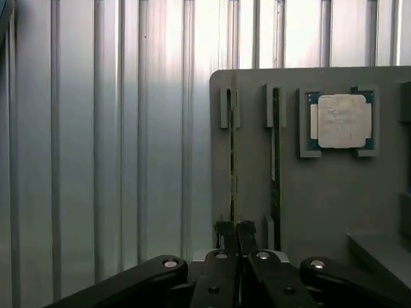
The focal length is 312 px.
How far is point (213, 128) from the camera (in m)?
0.269
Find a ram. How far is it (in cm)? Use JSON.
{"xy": [234, 155], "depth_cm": 26.5}
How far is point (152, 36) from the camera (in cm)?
27.4
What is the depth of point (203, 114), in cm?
27.2
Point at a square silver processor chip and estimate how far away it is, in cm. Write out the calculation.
Position in the image: (343, 121)
Opposite edges: (344, 94), (344, 148)
Apparent size = 148 - 94 = 54 px
Real size ~ 4.3 cm
Depth = focal length * real size / apparent size = 312 * 4.3 / 54 = 24.8 cm
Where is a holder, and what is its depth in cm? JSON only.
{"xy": [322, 202], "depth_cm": 26.5}
